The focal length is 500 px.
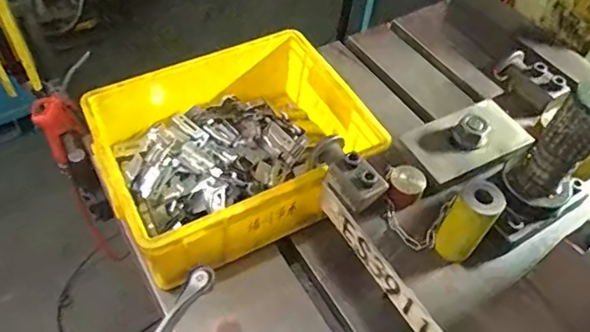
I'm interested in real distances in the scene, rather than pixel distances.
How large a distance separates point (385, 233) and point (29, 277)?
1.582m

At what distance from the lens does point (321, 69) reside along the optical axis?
0.725 m

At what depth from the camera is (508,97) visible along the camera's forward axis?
2.310ft

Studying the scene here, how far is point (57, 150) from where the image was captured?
0.768m

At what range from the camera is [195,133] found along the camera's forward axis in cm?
73.3

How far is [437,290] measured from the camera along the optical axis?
0.519 m

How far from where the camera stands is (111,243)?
1.679m

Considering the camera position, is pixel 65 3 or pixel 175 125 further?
pixel 65 3

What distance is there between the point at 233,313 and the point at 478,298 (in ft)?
0.955

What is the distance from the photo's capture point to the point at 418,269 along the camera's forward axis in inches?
20.94

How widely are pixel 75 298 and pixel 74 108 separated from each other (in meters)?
1.175

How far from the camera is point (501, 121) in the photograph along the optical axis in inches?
25.17

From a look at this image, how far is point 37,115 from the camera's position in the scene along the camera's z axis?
2.349ft

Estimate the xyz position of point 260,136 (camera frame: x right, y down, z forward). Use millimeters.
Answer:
(-52, -45, 741)

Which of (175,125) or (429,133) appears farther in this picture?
(175,125)

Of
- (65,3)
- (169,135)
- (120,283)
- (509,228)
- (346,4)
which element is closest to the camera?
(509,228)

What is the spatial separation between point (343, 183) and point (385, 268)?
0.102 meters

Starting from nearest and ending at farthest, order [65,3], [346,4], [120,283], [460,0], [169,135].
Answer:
[169,135] < [460,0] < [120,283] < [346,4] < [65,3]

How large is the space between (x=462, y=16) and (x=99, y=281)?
55.85 inches

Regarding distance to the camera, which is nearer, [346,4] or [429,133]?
[429,133]

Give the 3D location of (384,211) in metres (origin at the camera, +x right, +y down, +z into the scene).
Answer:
(0.102, 0.052, 0.573)

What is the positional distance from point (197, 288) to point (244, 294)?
0.162m

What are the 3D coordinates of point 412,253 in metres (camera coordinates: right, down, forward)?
(0.125, 0.094, 0.541)
